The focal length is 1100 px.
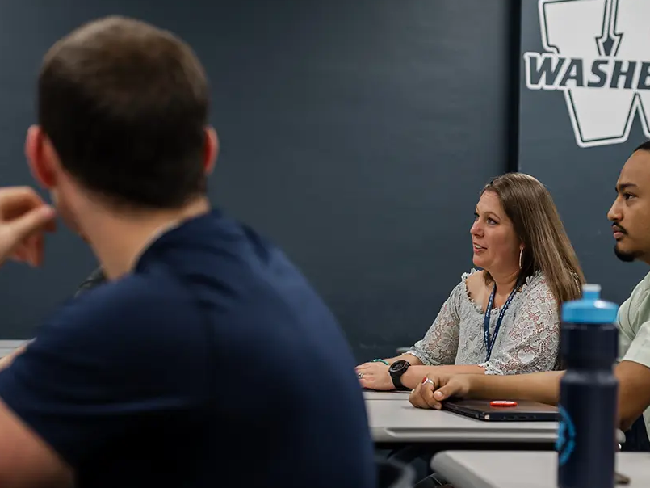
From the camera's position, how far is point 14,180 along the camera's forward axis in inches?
204

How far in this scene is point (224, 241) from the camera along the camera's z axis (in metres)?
1.10

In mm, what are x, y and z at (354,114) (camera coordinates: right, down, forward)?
(145, -633, 5383)

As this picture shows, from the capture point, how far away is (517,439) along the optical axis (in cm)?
214

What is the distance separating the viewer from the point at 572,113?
522 cm

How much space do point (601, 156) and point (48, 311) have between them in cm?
271

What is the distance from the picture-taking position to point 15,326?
203 inches

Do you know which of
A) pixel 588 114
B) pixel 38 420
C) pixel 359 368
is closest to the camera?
pixel 38 420

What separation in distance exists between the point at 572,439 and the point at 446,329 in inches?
88.5

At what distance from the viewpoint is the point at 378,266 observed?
5364 millimetres

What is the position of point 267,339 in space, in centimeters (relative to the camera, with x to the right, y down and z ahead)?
(-5, 9, 103)

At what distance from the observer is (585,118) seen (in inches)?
205

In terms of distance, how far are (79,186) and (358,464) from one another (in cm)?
41

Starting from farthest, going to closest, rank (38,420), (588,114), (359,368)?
(588,114), (359,368), (38,420)

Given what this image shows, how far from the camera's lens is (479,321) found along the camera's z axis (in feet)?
11.1

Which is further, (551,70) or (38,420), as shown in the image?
(551,70)

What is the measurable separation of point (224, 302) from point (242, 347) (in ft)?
0.15

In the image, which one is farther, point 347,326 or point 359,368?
point 347,326

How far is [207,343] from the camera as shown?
1.01 metres

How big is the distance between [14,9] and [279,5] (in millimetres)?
1225

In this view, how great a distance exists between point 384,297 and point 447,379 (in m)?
2.77

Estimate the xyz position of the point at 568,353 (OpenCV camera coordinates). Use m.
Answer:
(0.30, 0.14, 1.34)
